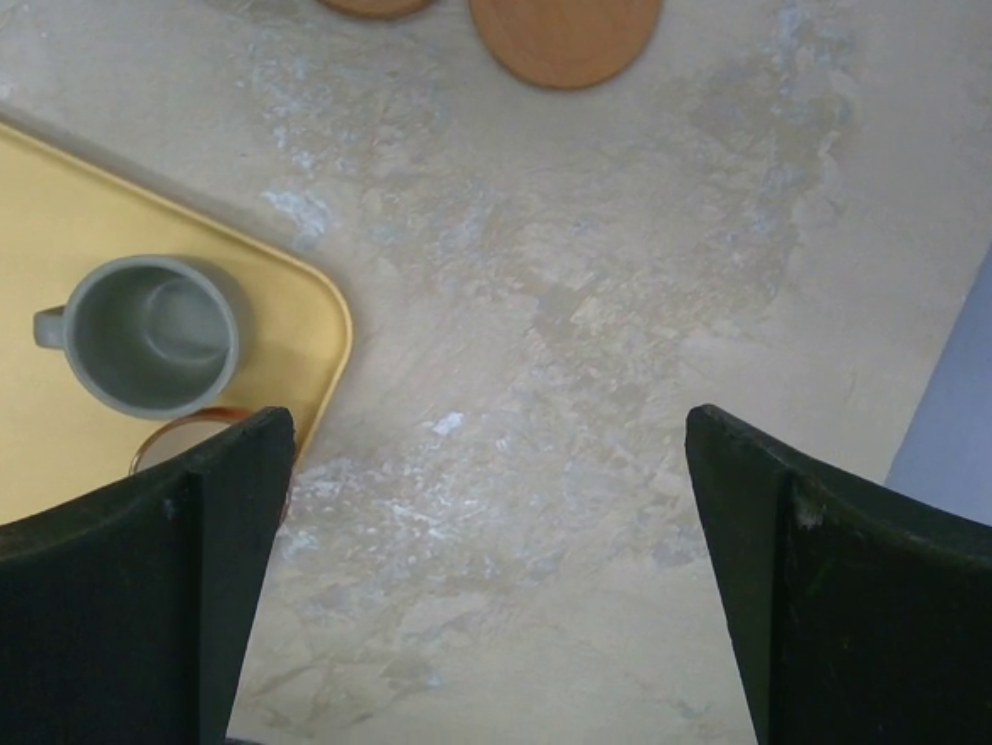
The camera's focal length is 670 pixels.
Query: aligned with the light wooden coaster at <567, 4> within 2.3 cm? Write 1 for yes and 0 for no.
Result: 0
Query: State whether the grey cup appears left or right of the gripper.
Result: left
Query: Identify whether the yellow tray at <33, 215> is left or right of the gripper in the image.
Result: left
